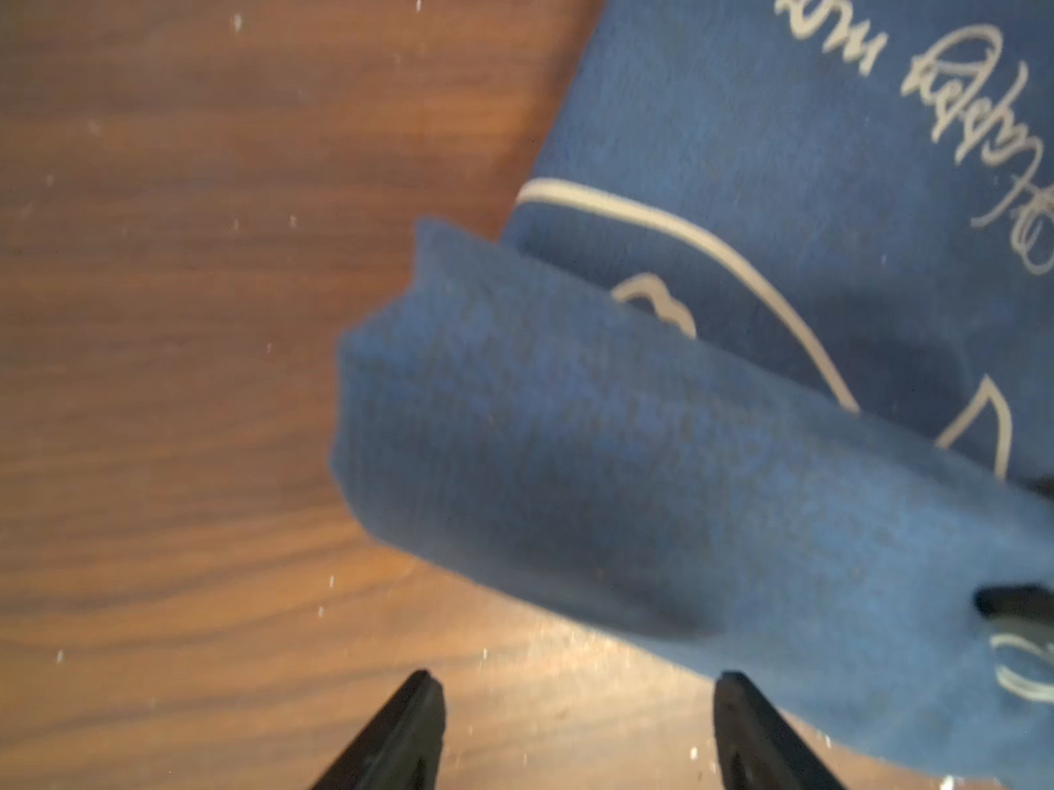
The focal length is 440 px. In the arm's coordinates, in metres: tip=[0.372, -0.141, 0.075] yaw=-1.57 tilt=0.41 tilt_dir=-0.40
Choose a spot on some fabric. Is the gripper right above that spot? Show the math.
Fabric: at (912, 270)
Spot straight below the gripper: (543, 554)
Gap right in the picture ≈ 0.122 m
Gap up in the picture ≈ 0.089 m
Picture right, in the arm's axes = (cos(yaw), sin(yaw)) = (cos(-1.57), sin(-1.57)) = (0.001, -1.000)
Picture up, in the arm's axes = (-sin(yaw), cos(yaw)) = (1.000, 0.001)
Move = gap right · picture right + gap up · picture up = 0.122 · (0.001, -1.000) + 0.089 · (1.000, 0.001) = (0.089, -0.122) m
New position = tip + move = (0.372, -0.141) + (0.089, -0.122) = (0.461, -0.263) m
Distance to move = √(0.089² + (-0.122)²) = 0.151 m
Lined up (within 0.02 m)? 0.151 ≥ 0.02, so no
